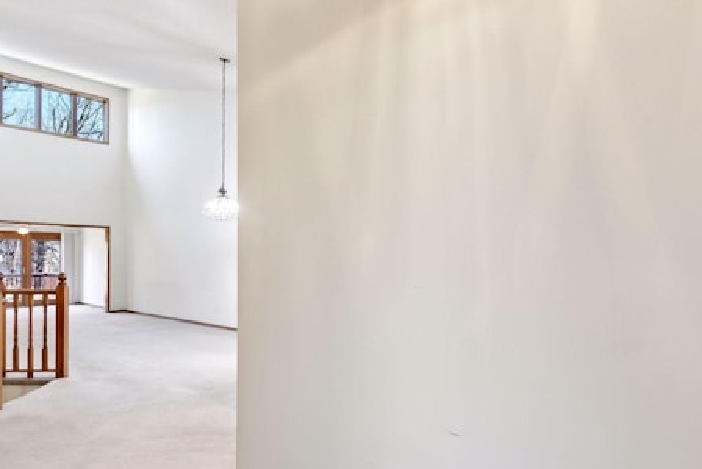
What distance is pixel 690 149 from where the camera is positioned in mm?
1068

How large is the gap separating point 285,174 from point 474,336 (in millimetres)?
1015

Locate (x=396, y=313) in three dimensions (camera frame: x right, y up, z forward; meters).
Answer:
(0.15, -0.27, 1.55)

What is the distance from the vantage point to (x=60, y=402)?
3.72 meters

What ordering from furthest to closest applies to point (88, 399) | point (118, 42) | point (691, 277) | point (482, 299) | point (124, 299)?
point (124, 299) → point (118, 42) → point (88, 399) → point (482, 299) → point (691, 277)

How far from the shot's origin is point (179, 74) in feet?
23.2

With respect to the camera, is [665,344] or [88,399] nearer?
[665,344]

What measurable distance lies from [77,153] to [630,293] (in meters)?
10.00

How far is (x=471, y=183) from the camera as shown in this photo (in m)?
1.39

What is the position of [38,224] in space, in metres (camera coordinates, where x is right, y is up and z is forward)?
(-5.75, 0.18, 8.34)

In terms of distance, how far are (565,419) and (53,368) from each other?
554cm

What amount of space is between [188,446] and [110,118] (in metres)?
8.52

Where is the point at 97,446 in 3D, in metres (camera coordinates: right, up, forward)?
(-1.64, -1.37, 2.85)

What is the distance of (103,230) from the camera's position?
10.4 meters

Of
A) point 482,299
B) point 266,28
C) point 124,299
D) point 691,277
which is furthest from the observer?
point 124,299

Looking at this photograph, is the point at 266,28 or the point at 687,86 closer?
the point at 687,86

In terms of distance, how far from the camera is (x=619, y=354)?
44.3 inches

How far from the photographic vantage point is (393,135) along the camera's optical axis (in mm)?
1592

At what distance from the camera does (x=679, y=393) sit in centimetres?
105

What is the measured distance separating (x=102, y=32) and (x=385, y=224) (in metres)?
5.44

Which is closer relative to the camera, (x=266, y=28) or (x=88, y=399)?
(x=266, y=28)

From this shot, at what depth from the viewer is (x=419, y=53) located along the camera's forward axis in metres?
1.54

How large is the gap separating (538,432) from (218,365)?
4.56 metres
